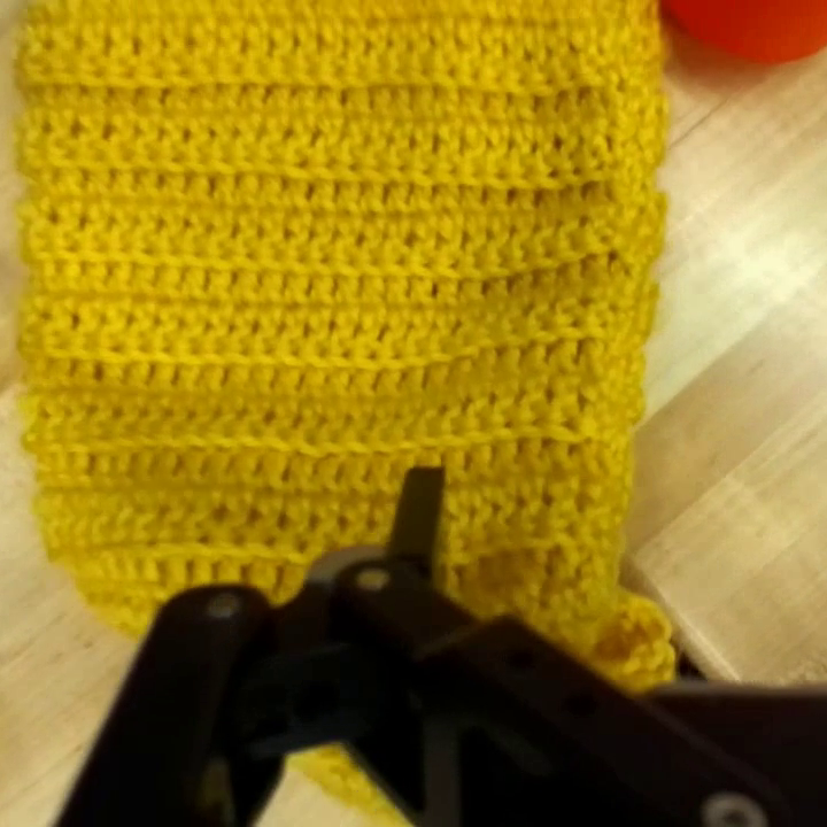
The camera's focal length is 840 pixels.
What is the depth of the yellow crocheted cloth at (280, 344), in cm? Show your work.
True span ≈ 15.9 cm
Edge pixels: (21, 347), (643, 340)
Apparent span = √((643 − 21)² + (347 − 340)²) = 622 px
Depth = focal length × true span ÷ apparent span = 840 × 15.9 ÷ 622 = 21.5 cm
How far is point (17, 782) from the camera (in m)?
0.236
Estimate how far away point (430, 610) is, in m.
0.109
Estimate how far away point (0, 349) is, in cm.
23.8
